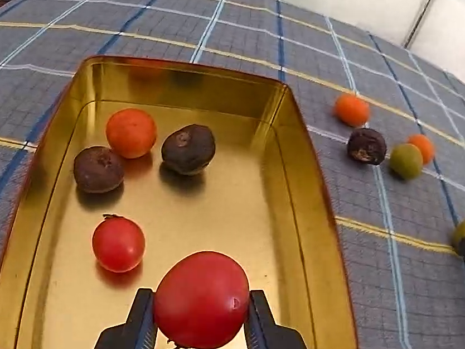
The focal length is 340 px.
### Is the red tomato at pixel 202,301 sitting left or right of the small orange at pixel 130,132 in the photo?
right

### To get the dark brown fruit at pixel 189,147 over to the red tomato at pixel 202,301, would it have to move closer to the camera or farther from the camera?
closer

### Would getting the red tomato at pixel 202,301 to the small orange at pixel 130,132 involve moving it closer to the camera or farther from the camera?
farther

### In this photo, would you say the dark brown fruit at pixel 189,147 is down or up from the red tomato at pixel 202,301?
up

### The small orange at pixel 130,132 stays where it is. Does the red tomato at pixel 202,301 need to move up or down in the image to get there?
up

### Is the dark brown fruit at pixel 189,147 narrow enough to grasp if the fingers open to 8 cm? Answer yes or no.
Yes

